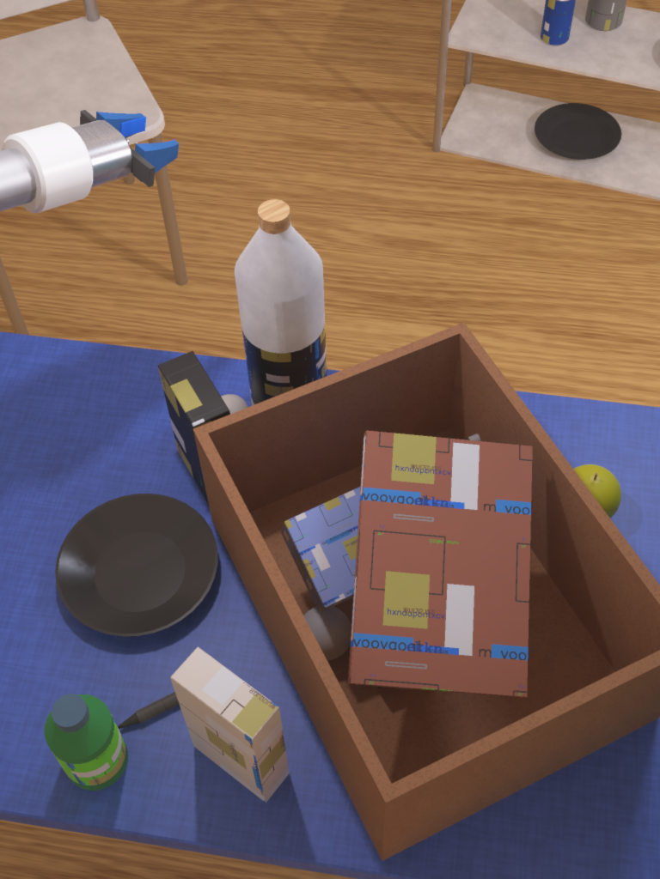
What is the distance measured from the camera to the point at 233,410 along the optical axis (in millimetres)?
1247

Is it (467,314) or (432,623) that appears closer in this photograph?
(432,623)

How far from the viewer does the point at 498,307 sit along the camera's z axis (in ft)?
8.249

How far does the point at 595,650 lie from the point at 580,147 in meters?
1.972

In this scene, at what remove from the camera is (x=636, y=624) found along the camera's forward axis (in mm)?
1012

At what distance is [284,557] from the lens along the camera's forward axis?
1.179m

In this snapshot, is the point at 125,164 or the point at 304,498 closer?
the point at 125,164

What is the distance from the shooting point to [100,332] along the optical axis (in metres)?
2.497

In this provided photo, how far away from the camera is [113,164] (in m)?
0.973

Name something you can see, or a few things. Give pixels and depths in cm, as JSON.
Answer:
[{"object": "bottle", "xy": [280, 306], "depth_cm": 108.7}, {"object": "box", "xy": [232, 724], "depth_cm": 90.6}]

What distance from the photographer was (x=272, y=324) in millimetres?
1108

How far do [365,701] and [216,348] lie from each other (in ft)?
4.859

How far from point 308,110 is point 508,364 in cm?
97.4

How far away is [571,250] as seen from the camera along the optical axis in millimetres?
2613

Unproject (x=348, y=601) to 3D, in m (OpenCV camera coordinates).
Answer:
(0.019, 0.167, 1.148)

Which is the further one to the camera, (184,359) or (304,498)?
(304,498)

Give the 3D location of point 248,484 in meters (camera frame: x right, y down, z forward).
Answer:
(-0.085, 0.047, 1.170)

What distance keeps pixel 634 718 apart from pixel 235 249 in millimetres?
1831
